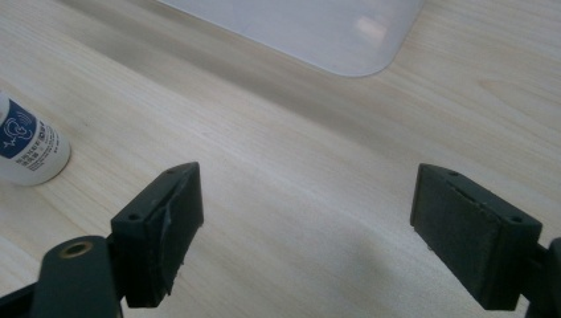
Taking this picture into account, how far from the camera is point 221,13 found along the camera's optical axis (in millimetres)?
194

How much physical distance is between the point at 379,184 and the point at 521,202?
65 millimetres

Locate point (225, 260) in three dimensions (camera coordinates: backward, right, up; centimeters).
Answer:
(-12.4, -2.3, -4.4)

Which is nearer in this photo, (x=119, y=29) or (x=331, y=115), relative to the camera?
(x=331, y=115)

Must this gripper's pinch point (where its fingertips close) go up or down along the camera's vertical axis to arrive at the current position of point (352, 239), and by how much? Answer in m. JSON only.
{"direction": "down", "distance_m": 0.029}

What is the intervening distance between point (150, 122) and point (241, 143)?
0.05 metres

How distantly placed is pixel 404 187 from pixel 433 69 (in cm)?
7.9

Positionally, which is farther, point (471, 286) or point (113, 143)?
point (113, 143)

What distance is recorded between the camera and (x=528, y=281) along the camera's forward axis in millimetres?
62

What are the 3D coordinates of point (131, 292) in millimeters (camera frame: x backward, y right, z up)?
(-65, -34, -30)

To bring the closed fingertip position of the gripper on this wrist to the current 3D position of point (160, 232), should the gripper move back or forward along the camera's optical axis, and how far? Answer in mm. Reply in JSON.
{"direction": "back", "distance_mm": 46}

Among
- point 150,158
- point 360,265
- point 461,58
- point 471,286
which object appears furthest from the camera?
point 461,58

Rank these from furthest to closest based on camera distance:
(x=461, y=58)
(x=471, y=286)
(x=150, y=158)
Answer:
1. (x=461, y=58)
2. (x=150, y=158)
3. (x=471, y=286)

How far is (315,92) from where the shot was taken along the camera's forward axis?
0.16 m

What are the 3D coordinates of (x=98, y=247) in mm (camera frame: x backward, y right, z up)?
(-61, -39, -19)

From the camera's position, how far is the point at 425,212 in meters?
0.09

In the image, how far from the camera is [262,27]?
187mm

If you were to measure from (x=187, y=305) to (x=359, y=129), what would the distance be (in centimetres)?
11.5

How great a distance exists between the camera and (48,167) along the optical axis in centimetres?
13.6

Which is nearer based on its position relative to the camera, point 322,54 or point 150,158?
point 150,158

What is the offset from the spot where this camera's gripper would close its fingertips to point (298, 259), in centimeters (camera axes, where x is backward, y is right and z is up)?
(-1.1, -0.1, -3.6)

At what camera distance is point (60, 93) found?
167mm

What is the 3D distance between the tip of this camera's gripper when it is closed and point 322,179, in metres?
0.03

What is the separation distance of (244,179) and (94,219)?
7.2cm

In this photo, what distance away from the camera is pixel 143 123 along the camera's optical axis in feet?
0.51

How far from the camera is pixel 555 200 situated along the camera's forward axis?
0.13 metres

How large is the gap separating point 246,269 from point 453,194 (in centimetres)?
8.5
